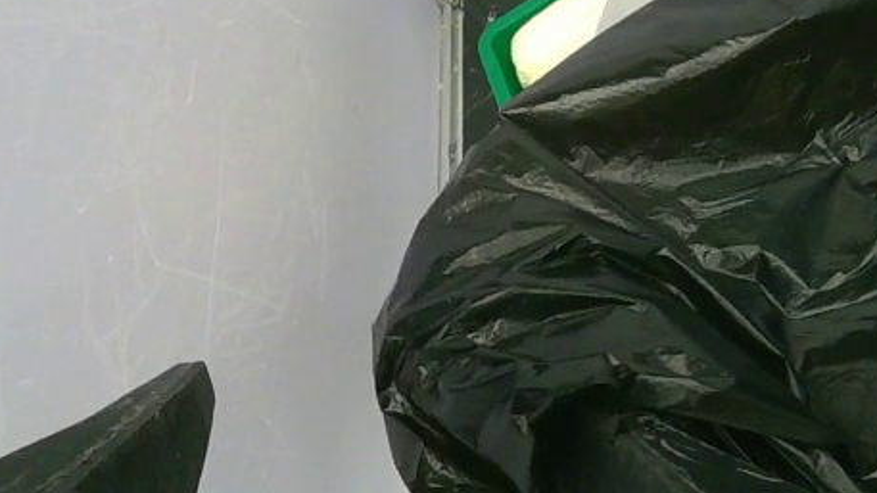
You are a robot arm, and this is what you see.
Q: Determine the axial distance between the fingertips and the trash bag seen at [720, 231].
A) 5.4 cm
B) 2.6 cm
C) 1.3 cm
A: C) 1.3 cm
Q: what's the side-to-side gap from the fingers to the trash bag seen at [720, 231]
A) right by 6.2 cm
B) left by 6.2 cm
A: A) right by 6.2 cm
